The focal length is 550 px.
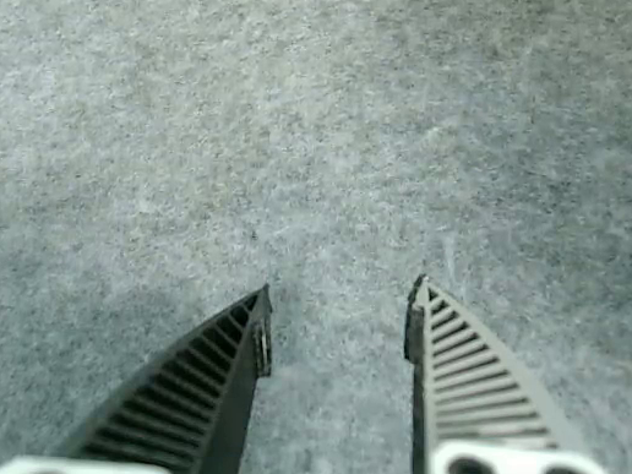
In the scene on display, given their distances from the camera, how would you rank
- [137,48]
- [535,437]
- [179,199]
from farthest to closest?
[137,48] → [179,199] → [535,437]

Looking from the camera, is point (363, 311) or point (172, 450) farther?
point (363, 311)

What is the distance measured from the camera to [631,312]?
168 millimetres

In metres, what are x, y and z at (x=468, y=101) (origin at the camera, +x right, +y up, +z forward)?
(0.057, 0.051, 0.209)

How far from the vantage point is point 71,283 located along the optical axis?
0.638 ft

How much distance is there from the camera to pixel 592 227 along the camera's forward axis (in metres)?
0.181

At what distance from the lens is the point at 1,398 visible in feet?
0.587

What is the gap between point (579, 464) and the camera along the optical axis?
75mm

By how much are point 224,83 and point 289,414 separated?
0.136 meters

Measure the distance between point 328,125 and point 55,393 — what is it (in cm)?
13.3

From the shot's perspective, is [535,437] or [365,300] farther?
[365,300]

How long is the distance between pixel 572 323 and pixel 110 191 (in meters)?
0.166

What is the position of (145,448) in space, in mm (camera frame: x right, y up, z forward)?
(-26, -32, 84)

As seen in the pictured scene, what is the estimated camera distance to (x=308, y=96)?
0.220 m

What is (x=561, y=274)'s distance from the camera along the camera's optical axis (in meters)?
0.175

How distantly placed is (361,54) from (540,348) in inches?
5.19

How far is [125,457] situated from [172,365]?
0.90 inches

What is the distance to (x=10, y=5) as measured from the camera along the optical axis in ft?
0.885

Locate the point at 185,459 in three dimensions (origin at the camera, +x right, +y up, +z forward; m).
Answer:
(-0.020, -0.034, 0.085)

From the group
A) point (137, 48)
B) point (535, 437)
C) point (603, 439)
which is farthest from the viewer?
point (137, 48)

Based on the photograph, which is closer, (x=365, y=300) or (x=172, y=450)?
(x=172, y=450)

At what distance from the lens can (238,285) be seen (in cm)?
18.6

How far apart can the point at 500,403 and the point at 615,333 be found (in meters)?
0.096
